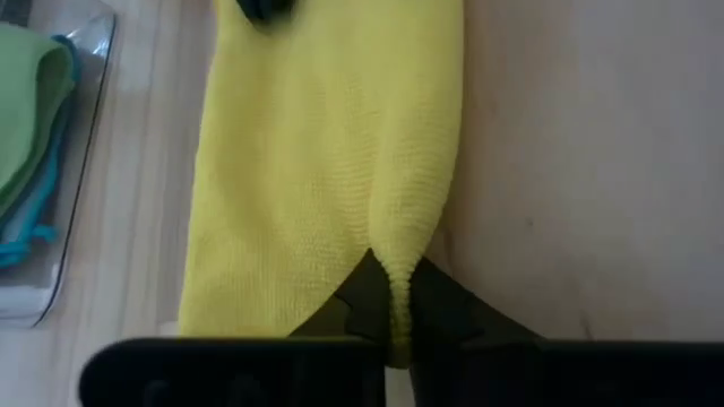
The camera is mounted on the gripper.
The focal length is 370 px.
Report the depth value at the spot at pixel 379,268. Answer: 9.0 cm.
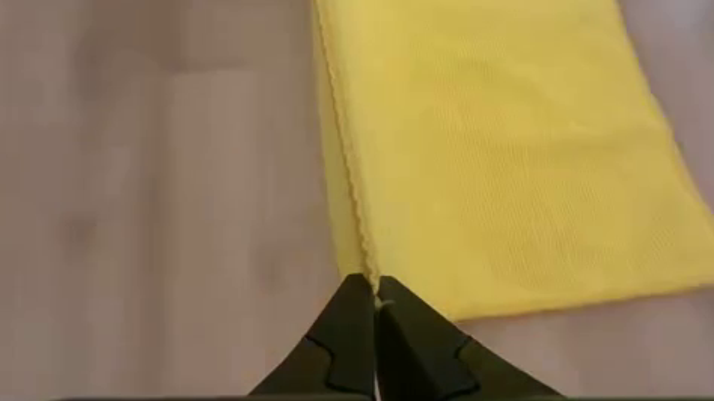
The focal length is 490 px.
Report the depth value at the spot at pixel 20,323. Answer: 21.3 cm.
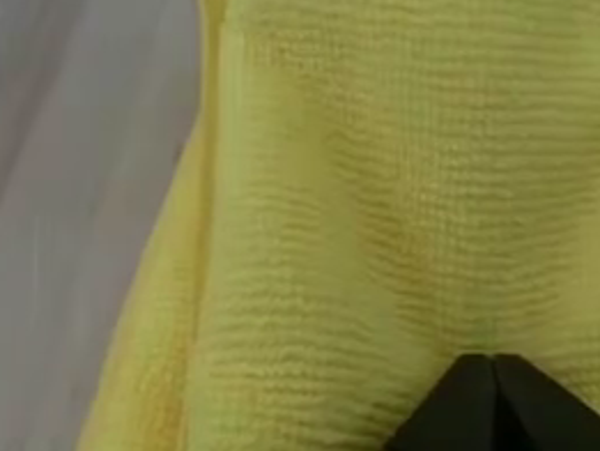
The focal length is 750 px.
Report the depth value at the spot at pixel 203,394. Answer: 10.1 cm.
